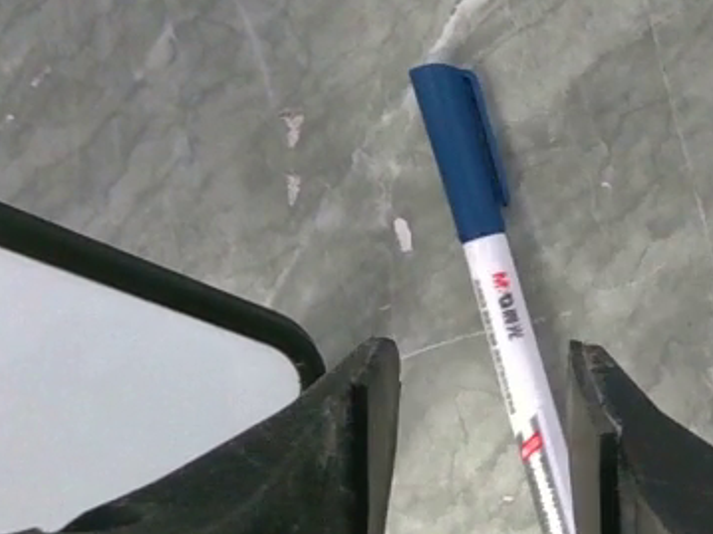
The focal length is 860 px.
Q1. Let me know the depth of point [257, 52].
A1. 8.9 inches.

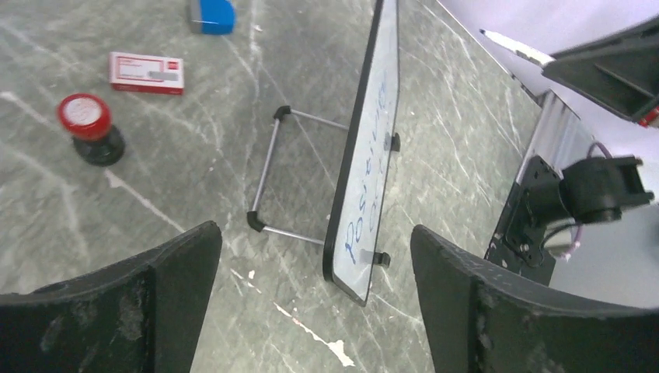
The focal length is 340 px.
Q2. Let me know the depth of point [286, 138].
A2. 16.2 inches.

